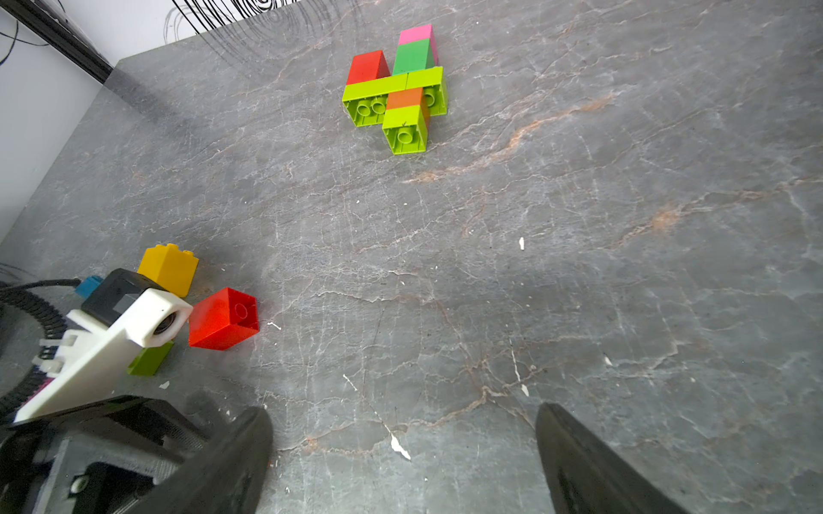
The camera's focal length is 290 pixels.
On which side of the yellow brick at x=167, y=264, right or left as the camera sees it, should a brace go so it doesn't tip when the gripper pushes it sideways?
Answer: left
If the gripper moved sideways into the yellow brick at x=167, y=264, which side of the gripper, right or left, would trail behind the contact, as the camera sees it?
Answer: right
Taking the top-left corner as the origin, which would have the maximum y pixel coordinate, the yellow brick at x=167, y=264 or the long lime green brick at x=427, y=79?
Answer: the yellow brick
